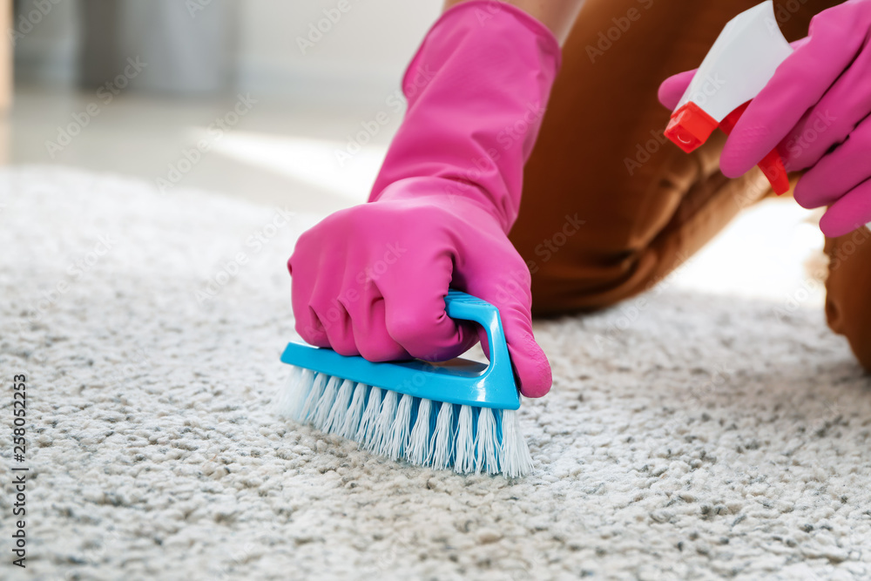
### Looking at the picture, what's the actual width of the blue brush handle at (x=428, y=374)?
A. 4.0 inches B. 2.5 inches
B

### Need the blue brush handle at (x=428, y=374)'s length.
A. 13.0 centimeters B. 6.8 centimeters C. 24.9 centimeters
A

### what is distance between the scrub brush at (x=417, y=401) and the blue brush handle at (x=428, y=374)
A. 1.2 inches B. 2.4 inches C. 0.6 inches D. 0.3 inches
A

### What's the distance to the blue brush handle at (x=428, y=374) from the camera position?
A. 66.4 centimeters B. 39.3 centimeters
A

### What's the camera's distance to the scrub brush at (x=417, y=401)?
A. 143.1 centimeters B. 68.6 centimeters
B

